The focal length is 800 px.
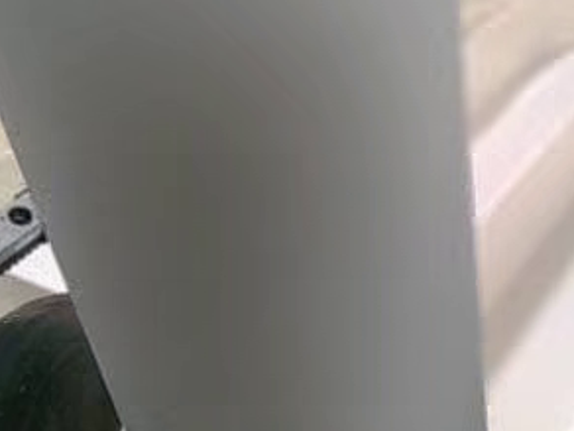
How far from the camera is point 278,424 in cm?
6.7

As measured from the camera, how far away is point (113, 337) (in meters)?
0.068

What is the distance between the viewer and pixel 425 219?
65 millimetres

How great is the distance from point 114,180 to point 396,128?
0.072ft

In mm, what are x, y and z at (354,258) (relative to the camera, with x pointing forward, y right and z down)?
(63, 5, 3)

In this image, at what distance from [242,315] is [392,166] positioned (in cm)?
1.7

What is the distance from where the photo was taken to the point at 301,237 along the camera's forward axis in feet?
0.200

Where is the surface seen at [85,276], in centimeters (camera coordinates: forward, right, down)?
(6.7, -1.7, 0.5)

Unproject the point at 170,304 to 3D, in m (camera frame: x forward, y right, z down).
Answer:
(0.064, -0.009, 0.007)

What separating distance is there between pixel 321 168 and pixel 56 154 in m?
0.021

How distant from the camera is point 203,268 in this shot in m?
0.062

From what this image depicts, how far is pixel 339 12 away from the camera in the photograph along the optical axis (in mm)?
58

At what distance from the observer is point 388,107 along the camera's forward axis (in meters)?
0.061

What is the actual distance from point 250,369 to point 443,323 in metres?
0.019

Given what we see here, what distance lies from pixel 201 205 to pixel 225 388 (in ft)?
0.053

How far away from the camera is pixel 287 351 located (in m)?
0.064

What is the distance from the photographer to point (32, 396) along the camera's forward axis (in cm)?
7.0
